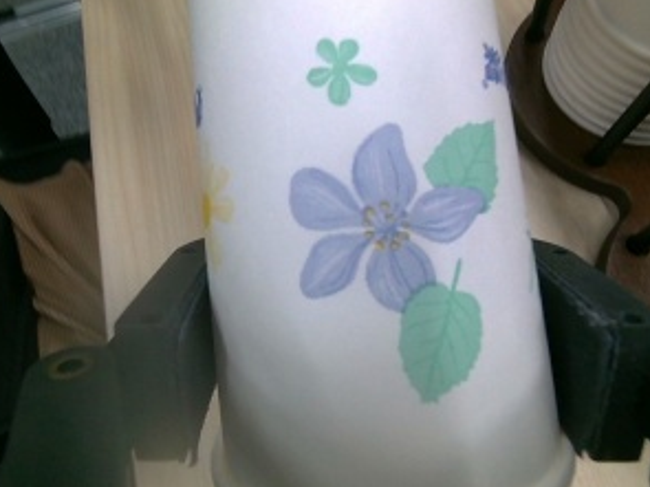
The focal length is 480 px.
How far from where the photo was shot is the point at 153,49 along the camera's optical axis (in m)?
0.244

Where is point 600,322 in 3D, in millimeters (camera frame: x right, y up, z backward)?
(35, -10, -61)

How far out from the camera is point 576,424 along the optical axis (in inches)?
2.62

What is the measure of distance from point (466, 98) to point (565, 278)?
3.3cm

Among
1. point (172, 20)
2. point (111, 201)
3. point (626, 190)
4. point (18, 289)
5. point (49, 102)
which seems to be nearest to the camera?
point (626, 190)

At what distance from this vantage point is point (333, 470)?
5.5 cm

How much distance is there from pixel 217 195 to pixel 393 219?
2.3 centimetres

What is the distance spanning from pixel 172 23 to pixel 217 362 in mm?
233

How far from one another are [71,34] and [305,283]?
1.321m

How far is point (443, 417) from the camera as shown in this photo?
0.176 ft

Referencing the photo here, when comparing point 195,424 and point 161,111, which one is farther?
point 161,111

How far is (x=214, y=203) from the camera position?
0.206 ft

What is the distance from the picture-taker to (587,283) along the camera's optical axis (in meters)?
0.070

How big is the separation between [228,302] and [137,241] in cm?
16.0

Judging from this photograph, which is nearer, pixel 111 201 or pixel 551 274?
pixel 551 274

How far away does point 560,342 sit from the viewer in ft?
0.228

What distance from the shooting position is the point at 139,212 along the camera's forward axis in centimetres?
21.2

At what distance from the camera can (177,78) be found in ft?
0.774

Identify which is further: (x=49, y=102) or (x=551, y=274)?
(x=49, y=102)

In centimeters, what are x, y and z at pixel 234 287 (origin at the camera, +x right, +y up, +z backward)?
(-1.1, -0.6, -6.1)

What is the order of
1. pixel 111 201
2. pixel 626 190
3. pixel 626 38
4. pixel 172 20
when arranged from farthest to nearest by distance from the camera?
pixel 172 20 → pixel 111 201 → pixel 626 190 → pixel 626 38

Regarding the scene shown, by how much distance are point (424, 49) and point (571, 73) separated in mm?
154

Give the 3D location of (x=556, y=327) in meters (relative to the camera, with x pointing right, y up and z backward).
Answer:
(0.034, -0.012, -0.070)
